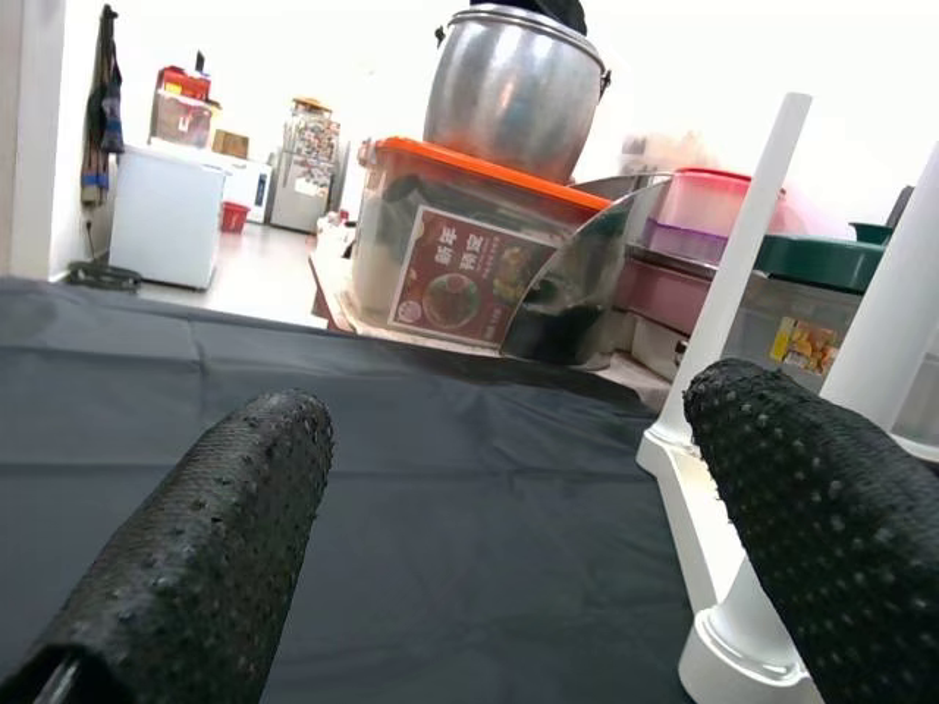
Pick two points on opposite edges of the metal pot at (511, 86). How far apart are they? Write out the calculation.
Physical size ≈ 27.4 cm
Edges: (438, 63), (593, 112)
Size in the image = √((593 - 438)² + (112 - 63)²) = 163 px
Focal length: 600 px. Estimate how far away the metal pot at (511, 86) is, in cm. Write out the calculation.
Distance = focal length × physical size / size in the image = 600 × 27.4 / 163 = 100.9 cm
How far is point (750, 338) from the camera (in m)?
0.81
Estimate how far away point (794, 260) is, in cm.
71.6
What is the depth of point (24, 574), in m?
0.29
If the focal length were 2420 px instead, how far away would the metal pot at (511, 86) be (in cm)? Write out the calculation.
Distance = focal length × physical size / size in the image = 2420 × 27.4 / 163 = 406.8 cm
